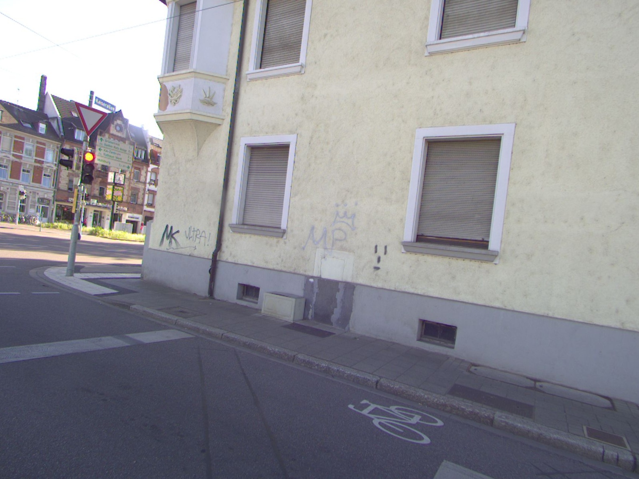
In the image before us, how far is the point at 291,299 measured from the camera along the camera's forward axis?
738 cm

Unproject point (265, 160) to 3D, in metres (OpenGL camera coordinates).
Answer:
(-1.20, 1.69, -8.75)

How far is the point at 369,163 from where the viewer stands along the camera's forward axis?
24.0 feet

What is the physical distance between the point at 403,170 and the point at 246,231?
3604 mm

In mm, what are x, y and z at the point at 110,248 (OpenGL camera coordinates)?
(-12269, -479, -22783)

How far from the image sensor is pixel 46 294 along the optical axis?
298 inches

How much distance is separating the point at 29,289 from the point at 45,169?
55.4m

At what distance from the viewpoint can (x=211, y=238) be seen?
30.2 feet

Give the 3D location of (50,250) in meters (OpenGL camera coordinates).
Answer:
(-11.40, -0.45, -16.40)

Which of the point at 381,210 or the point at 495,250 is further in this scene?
the point at 381,210

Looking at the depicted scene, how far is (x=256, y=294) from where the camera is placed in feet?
28.2

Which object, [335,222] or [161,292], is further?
[161,292]

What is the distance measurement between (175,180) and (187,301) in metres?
3.28

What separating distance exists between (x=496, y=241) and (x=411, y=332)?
1.94 meters

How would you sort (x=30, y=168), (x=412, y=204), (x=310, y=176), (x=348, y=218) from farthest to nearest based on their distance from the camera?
1. (x=30, y=168)
2. (x=310, y=176)
3. (x=348, y=218)
4. (x=412, y=204)

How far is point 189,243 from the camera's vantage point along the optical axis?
31.3 ft

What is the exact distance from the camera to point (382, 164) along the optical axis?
23.6 ft

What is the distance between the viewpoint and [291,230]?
8.06 meters

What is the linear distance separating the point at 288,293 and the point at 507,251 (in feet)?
13.2

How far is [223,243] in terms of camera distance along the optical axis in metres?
8.99

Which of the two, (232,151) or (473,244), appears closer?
(473,244)

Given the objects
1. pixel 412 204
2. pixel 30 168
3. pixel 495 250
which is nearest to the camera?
pixel 495 250

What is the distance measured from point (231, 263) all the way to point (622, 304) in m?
6.95
